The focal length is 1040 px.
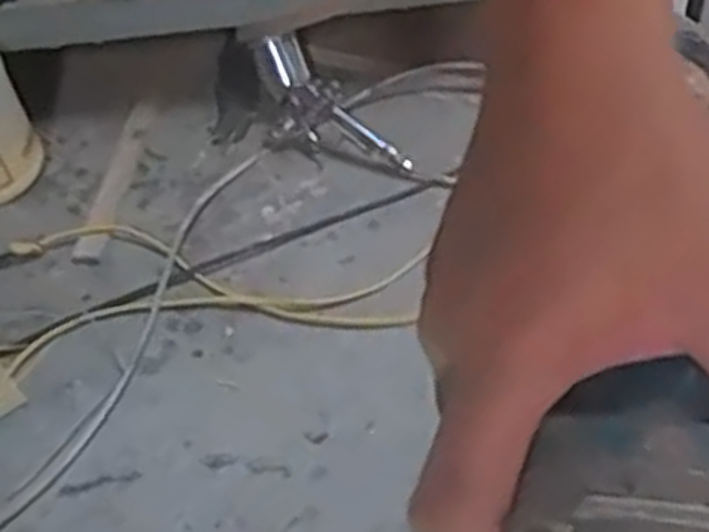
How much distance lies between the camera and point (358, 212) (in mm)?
1375

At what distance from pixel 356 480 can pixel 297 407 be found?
11.1cm

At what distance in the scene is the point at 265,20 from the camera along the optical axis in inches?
55.29

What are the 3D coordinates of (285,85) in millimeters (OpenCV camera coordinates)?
(-96, -250, 1448)

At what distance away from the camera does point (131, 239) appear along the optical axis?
1.35 m

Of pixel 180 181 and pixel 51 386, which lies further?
pixel 180 181

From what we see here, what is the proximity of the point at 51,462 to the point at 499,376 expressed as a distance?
38.73 inches

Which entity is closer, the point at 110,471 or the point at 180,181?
the point at 110,471

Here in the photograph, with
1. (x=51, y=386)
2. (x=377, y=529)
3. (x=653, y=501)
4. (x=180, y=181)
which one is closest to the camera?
(x=653, y=501)

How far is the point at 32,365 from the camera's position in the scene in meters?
1.24

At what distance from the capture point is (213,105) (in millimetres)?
1546

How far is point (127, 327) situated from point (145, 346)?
0.04 metres

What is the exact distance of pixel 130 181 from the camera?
1424 millimetres

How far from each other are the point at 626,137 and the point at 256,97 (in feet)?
4.20

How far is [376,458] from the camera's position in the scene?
1.12 meters

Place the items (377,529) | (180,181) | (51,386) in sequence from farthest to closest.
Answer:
(180,181) → (51,386) → (377,529)

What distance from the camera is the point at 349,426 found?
1.15 m

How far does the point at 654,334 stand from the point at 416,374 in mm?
911

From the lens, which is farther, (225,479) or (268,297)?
(268,297)

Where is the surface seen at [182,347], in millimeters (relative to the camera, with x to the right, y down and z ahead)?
(-200, 95, 1243)

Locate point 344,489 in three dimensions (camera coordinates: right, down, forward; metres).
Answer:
(-0.009, 0.234, 1.109)

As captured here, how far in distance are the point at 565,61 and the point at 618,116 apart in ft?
0.07

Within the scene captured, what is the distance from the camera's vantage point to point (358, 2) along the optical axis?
4.642 ft
